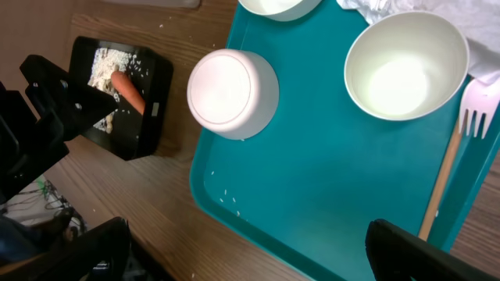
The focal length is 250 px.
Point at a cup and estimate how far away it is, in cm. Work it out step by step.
Position in the image: (233, 88)
Opposite edges: (187, 94), (278, 94)
Size in the image = 278 - 187 = 91 px
True size ~ 11.1 cm
Distance from the camera = focal length * true size / size in the image = 250 * 11.1 / 91 = 30.5 cm
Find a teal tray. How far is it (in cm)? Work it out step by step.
Position in the image: (336, 170)
Opposite edges: (281, 259), (361, 17)
Size in the image = sqrt((361 - 281)**2 + (259 - 17)**2) = 255 px
True size ~ 28.6 cm
Distance from the camera = focal length * true size / size in the image = 250 * 28.6 / 255 = 28.0 cm
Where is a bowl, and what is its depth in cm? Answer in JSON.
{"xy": [407, 62], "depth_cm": 22.7}
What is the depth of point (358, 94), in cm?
21.0
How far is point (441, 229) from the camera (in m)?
0.227
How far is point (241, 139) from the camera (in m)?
0.340
